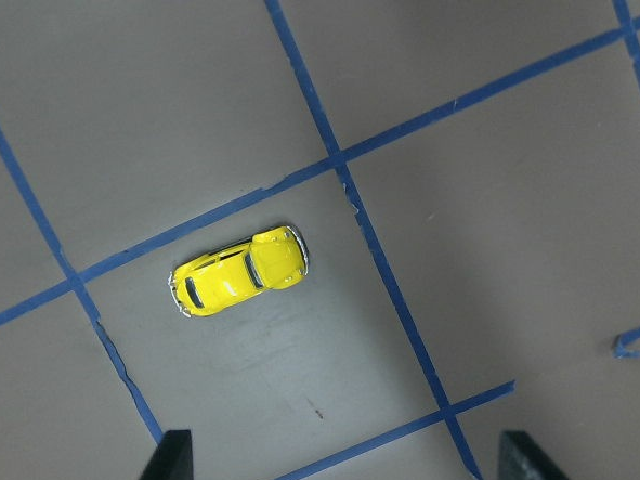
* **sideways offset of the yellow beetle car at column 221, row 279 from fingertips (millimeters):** left by 76
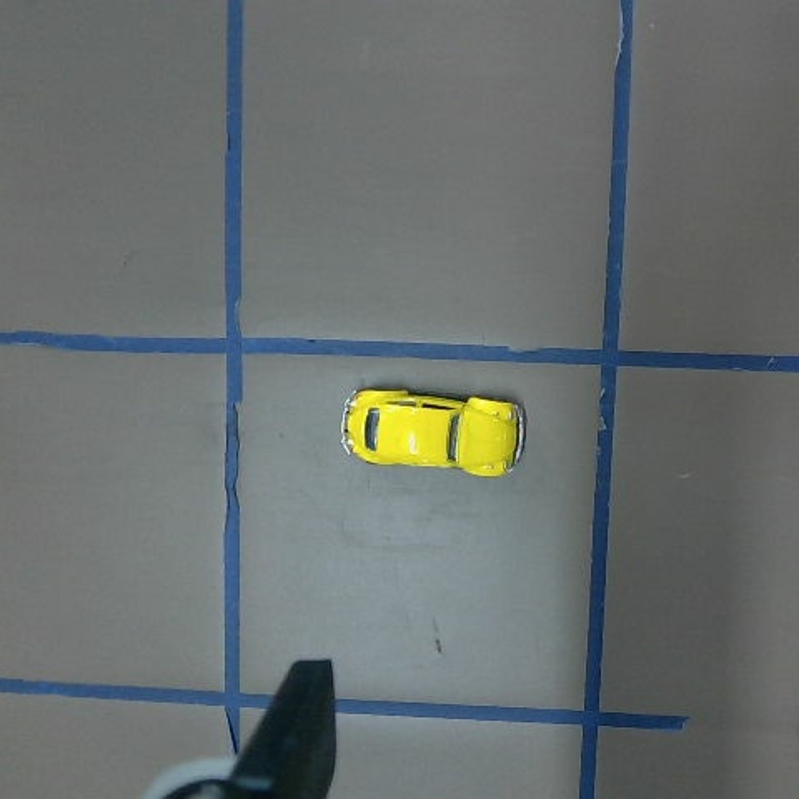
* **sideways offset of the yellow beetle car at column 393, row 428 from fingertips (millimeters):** left by 81
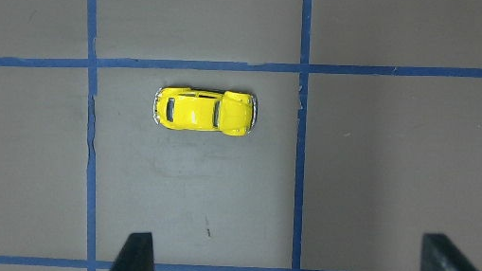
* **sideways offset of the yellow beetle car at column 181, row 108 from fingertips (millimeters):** left by 87
